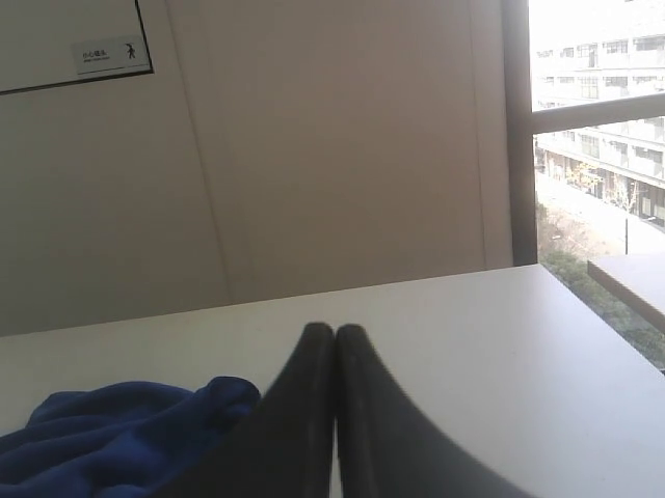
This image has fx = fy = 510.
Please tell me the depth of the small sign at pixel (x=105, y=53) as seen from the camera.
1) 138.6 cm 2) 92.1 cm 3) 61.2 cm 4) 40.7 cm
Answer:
2
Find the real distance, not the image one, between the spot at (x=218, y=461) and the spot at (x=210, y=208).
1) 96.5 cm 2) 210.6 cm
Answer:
1
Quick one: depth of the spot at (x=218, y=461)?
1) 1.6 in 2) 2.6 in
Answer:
2
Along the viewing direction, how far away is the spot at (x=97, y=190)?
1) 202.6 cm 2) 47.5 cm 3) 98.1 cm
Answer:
3
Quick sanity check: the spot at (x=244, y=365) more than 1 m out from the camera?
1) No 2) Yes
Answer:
1
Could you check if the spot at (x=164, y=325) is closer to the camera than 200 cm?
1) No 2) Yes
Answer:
2
